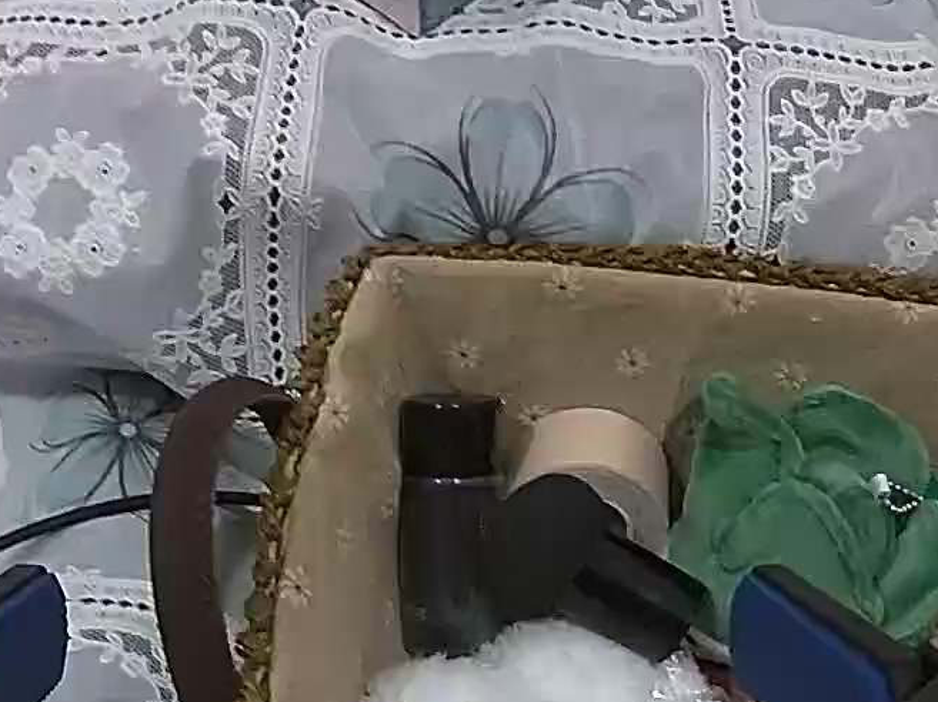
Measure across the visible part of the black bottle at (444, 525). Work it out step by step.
Actual size ~ 2.3 cm
Edges: (399, 525), (486, 525)
Apparent size = 486 - 399 = 87 px
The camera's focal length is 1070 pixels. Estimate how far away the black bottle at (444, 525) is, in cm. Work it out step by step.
Distance from the camera = focal length * actual size / apparent size = 1070 * 2.3 / 87 = 28.3 cm
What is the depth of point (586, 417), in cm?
28.8
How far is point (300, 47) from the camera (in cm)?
28.6
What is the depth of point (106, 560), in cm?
30.5
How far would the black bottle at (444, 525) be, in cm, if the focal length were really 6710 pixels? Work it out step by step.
Distance from the camera = focal length * actual size / apparent size = 6710 * 2.3 / 87 = 177.4 cm
